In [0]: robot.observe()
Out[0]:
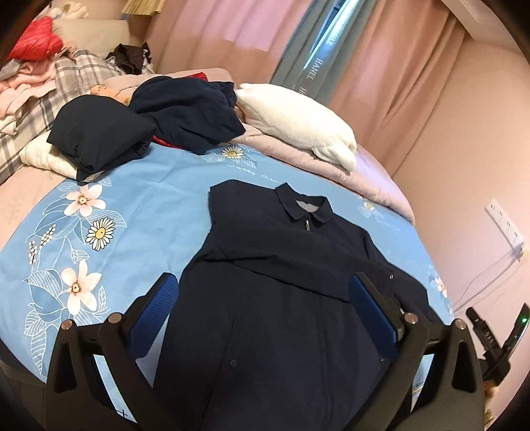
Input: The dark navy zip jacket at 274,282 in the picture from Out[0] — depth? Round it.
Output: The camera sees the dark navy zip jacket at 274,282 in the picture from Out[0] at a depth of 35cm.
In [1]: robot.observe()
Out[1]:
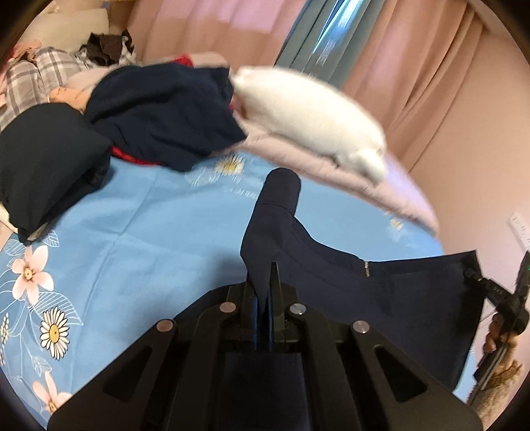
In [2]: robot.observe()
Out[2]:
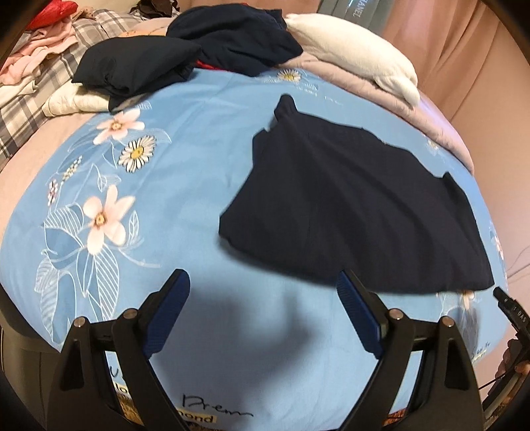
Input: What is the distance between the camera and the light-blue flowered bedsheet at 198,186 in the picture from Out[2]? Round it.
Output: The light-blue flowered bedsheet at 198,186 in the picture from Out[2] appears at a camera distance of 23cm.
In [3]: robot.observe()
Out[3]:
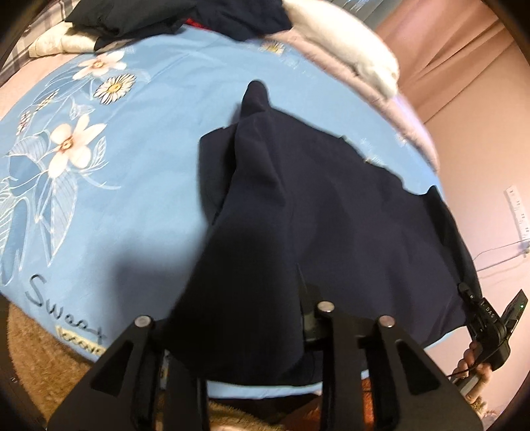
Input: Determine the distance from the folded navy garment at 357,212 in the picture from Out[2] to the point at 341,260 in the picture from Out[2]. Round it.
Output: The 3D distance between the folded navy garment at 357,212 in the picture from Out[2] and the point at 341,260 in the picture from Out[2] comes to 5cm.
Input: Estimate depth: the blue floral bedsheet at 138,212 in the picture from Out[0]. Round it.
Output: Seen from the camera, the blue floral bedsheet at 138,212 in the picture from Out[0] lies at a depth of 34cm.
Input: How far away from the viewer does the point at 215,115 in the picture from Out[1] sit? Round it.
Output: Looking through the camera, the point at 215,115 in the picture from Out[1] is about 35cm away.
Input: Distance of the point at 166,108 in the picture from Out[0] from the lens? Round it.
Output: As far as I can tell, the point at 166,108 in the picture from Out[0] is 50cm from the camera.
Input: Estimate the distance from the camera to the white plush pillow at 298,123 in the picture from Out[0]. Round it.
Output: In camera coordinates, the white plush pillow at 298,123 in the picture from Out[0] has a depth of 68cm.
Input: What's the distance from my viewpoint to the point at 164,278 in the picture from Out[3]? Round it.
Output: The camera is separated from the point at 164,278 in the picture from Out[3] by 14cm.
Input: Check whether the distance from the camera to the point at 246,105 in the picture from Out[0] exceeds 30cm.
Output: yes
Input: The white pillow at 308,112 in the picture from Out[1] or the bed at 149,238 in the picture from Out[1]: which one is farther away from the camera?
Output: Between the white pillow at 308,112 in the picture from Out[1] and the bed at 149,238 in the picture from Out[1], the object deeper in the scene is the white pillow.
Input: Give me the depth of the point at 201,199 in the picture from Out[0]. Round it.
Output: The distance from the camera to the point at 201,199 in the picture from Out[0] comes out to 44cm.
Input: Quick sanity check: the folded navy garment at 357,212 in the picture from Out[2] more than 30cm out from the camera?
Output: no
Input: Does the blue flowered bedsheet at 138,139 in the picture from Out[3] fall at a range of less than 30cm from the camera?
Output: yes
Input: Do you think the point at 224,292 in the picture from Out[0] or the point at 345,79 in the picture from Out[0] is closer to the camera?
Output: Of the point at 224,292 in the picture from Out[0] and the point at 345,79 in the picture from Out[0], the camera is closer to the point at 224,292 in the picture from Out[0].
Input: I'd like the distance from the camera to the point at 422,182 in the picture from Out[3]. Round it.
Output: The point at 422,182 in the picture from Out[3] appears at a camera distance of 54cm.
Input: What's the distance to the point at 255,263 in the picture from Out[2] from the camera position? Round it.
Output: The distance from the camera to the point at 255,263 in the picture from Out[2] is 19cm.
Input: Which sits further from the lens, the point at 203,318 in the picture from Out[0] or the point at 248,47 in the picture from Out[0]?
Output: Measured from the camera, the farther of the point at 248,47 in the picture from Out[0] and the point at 203,318 in the picture from Out[0] is the point at 248,47 in the picture from Out[0].
